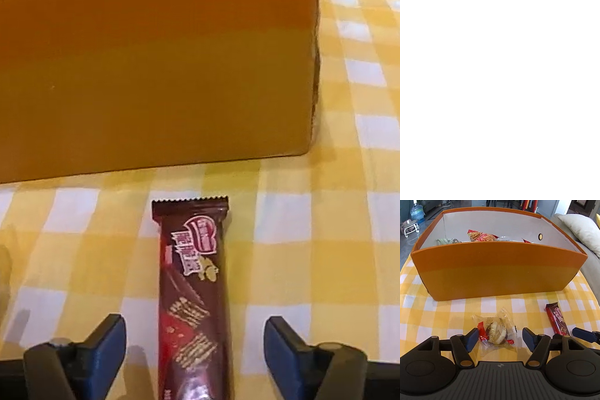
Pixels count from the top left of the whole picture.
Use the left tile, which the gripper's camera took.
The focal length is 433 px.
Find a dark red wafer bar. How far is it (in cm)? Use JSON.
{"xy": [195, 318], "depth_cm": 14.0}
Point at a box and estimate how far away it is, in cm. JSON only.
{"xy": [87, 65], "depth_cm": 18.4}
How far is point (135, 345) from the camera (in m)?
0.18
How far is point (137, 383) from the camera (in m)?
0.17
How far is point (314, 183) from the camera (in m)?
0.21
